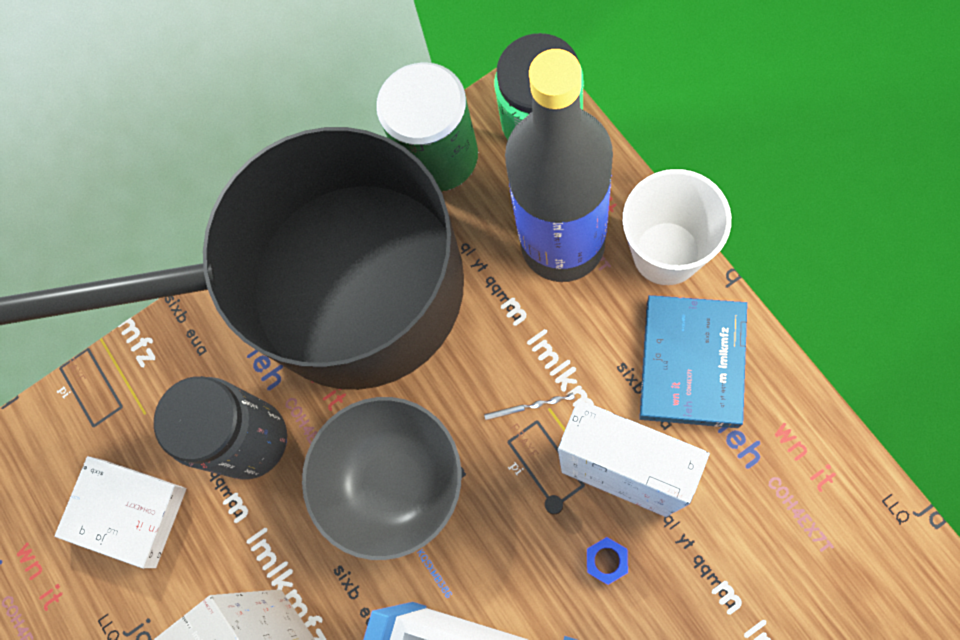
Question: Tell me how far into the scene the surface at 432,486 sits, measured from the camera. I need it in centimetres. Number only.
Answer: 79.2

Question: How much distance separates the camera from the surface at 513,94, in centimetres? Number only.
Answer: 77.8

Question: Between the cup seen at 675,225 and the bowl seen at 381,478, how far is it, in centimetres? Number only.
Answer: 33.9

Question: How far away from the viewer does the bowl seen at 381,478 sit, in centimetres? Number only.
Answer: 80.0

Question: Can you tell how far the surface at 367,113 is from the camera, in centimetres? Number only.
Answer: 151.1

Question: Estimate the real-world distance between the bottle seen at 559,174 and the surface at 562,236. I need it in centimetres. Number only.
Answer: 9.3

